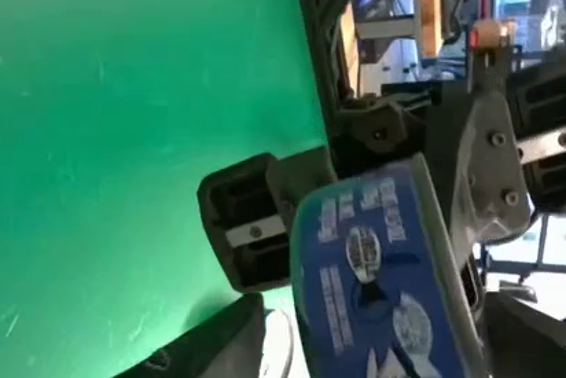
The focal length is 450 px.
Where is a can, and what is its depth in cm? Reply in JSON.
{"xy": [396, 362], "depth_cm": 8.7}
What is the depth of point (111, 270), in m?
0.268
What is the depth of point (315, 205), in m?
0.108
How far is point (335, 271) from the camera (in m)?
0.094
